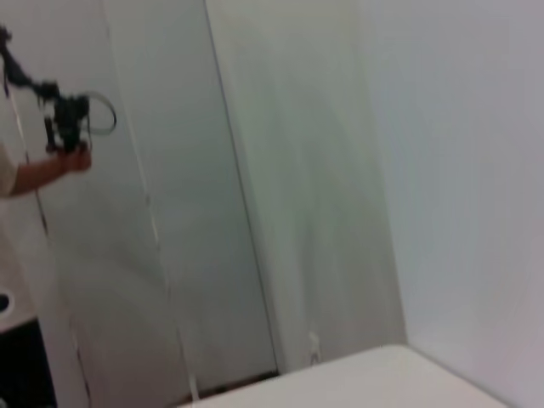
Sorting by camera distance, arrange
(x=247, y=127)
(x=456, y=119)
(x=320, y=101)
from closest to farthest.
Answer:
(x=456, y=119) < (x=320, y=101) < (x=247, y=127)

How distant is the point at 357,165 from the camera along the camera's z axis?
98.1cm

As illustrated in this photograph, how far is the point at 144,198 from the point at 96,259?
0.878ft

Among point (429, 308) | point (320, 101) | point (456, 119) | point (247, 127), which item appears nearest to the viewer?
point (456, 119)

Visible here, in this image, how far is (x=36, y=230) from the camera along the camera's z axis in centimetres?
170.7

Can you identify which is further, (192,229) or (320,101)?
(192,229)

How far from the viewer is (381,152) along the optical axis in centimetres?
76.0

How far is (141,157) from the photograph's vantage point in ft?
5.821

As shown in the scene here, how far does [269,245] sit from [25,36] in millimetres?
1055

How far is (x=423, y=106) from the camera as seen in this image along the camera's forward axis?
636 millimetres

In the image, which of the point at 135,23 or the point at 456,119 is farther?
the point at 135,23

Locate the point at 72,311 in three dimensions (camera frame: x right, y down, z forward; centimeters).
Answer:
(-70.6, 36.6, 178.9)

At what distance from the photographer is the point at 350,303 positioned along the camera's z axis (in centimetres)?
114.6

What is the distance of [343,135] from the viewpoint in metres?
1.008

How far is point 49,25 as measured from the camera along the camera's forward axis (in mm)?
1730

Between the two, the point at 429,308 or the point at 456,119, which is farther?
the point at 429,308

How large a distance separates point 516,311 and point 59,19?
170.8 cm

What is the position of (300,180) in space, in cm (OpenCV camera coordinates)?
(5.7, -6.2, 128.3)

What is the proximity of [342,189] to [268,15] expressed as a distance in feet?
1.621

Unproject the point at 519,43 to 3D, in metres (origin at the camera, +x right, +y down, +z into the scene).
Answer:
(0.224, -0.149, 0.480)

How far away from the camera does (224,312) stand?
6.091ft

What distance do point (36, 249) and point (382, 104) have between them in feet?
4.566

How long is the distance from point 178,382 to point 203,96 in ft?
3.368
